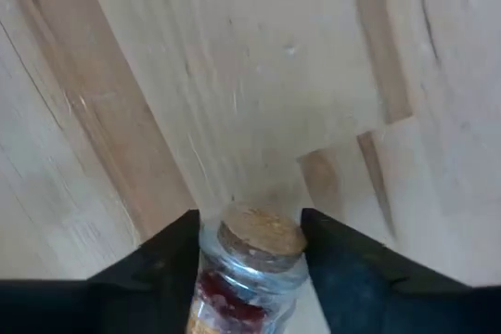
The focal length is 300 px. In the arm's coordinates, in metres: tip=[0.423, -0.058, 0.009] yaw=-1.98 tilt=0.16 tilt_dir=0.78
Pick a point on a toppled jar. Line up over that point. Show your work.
Toppled jar: at (253, 274)
Where the gripper would land: (249, 221)
Error right in the picture ≈ 0.002 m
Error up in the picture ≈ -0.006 m
Picture right, in the arm's axes = (cos(yaw), sin(yaw)) = (cos(-1.98), sin(-1.98)) = (-0.398, -0.917)
Picture up, in the arm's axes = (-sin(yaw), cos(yaw)) = (0.917, -0.398)
Move = error right · picture right + error up · picture up = 0.002 · (-0.398, -0.917) + (-0.006) · (0.917, -0.398) = (-0.006, 0.001) m
Target = tip + move = (0.423, -0.058) + (-0.006, 0.001) = (0.417, -0.057) m
Distance to move = √((-0.006)² + 0.001²) = 0.006 m
Lined up to begin with (within 0.02 m)? 0.006 < 0.02, so yes
